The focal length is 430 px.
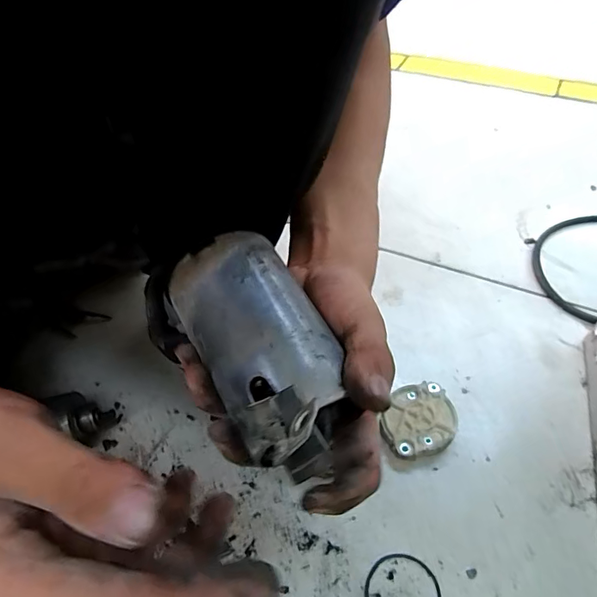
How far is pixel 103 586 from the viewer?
0.111m

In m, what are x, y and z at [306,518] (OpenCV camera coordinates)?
(0.007, 0.184, 0.338)

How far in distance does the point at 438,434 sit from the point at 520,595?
0.435 ft

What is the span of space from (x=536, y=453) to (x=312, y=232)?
0.287 metres

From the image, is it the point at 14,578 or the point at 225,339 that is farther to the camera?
the point at 225,339

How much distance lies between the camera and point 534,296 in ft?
1.653

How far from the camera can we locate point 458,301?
0.509m

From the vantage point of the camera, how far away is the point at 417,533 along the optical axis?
0.326 metres

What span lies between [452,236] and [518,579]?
0.415 meters

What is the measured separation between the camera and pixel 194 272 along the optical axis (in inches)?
8.43

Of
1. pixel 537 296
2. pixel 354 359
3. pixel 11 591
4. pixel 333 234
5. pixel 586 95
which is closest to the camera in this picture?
pixel 11 591

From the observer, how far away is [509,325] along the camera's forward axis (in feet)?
1.565

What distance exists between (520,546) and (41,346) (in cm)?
50.9

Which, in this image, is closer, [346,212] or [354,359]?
[354,359]

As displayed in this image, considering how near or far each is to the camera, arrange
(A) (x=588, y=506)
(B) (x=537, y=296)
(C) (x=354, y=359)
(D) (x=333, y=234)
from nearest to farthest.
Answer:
(C) (x=354, y=359)
(D) (x=333, y=234)
(A) (x=588, y=506)
(B) (x=537, y=296)

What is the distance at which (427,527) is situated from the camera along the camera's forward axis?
329mm

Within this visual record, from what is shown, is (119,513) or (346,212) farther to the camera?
(346,212)

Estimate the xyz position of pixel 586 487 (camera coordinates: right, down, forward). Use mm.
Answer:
(248, 164, 347)

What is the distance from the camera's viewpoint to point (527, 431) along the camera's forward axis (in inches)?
15.23

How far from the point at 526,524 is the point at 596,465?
0.090m

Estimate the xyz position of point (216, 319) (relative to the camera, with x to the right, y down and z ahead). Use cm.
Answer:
(-3.8, 1.1, 20.3)

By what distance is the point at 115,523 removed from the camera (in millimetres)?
118
